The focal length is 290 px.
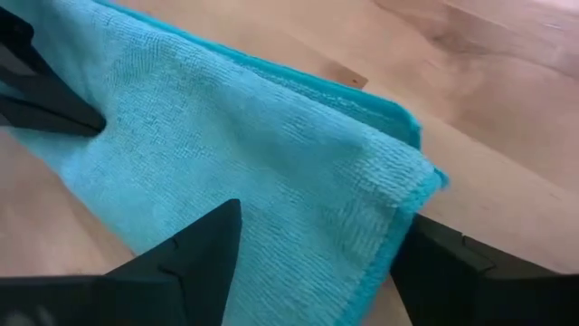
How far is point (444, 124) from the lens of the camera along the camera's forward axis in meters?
0.110

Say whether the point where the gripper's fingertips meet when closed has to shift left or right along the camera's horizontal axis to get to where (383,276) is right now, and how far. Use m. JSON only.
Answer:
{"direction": "right", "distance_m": 0.020}

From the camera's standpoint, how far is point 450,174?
4.16 inches

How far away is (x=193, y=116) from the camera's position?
0.139 m

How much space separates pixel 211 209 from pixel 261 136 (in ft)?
0.128

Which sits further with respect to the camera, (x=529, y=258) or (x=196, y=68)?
(x=196, y=68)

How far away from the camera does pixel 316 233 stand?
10.6cm

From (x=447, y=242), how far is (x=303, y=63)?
0.315ft

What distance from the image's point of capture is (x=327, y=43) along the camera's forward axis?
0.133m

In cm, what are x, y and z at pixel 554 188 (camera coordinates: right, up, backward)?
(8.7, -0.9, -9.5)

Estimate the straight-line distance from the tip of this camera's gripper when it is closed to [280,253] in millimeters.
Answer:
21

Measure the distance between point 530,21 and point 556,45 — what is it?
13 mm

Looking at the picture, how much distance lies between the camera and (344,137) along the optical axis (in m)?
0.101

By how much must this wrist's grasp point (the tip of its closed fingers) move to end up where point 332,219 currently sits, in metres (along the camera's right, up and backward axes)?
(0.005, -0.002, 0.007)

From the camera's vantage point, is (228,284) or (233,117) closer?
(228,284)

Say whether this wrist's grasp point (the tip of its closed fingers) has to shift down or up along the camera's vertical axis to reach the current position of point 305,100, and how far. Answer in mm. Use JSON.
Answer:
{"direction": "up", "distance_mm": 41}

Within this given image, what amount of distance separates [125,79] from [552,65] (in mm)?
188

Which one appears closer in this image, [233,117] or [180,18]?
[233,117]

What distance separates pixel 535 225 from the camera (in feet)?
0.310

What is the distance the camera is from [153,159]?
0.144 m

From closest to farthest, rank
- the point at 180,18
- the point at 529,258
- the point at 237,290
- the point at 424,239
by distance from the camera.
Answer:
the point at 424,239
the point at 529,258
the point at 237,290
the point at 180,18

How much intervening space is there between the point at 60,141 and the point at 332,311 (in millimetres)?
173

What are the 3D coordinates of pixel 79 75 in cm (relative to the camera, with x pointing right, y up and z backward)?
(-12.1, 5.0, -16.9)

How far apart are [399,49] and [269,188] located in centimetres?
7.9

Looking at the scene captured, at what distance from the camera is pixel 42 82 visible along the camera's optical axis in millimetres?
151

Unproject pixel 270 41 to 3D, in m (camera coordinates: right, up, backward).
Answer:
(-0.008, 0.058, -0.143)

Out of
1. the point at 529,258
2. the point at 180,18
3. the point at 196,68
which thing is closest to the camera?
the point at 529,258
